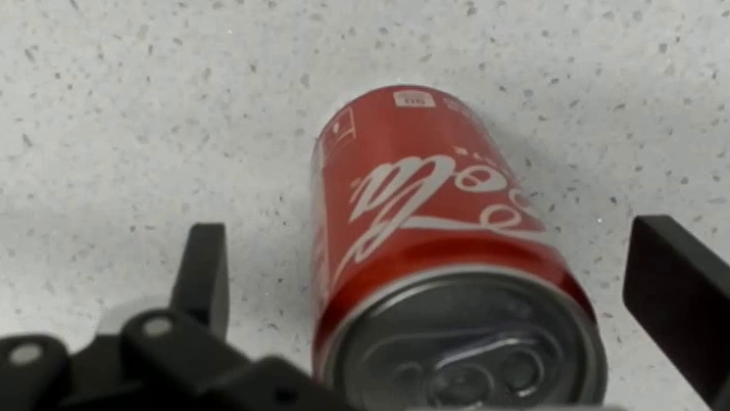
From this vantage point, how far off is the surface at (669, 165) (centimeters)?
Approximately 24.4 cm.
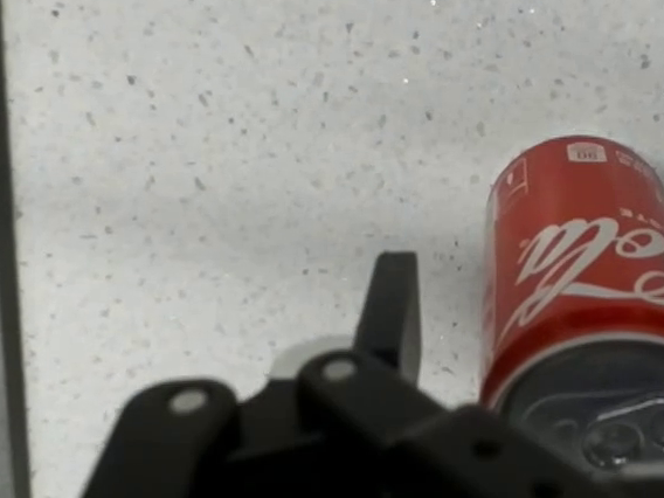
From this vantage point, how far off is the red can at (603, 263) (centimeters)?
Approximately 18.0 cm.
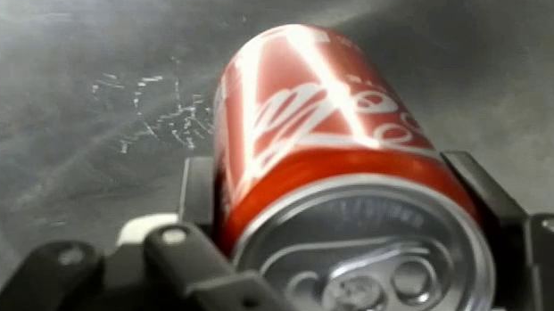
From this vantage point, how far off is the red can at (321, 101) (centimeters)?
Approximately 15.7 cm.
